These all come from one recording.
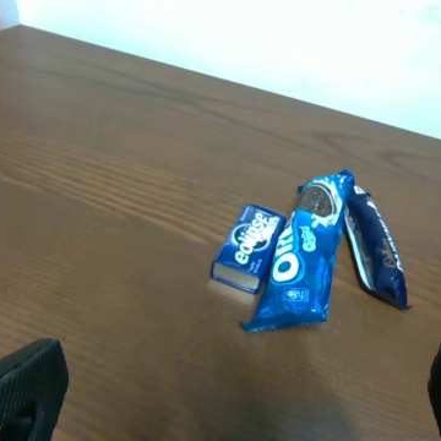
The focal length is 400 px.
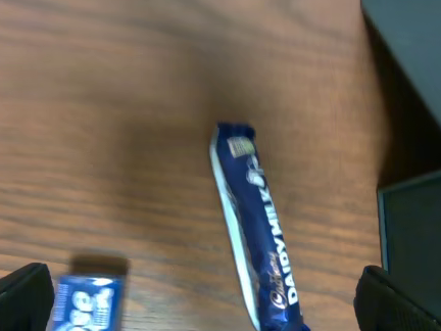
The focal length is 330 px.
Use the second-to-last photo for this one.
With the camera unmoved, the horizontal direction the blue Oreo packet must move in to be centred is left.
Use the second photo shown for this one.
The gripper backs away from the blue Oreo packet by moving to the right.
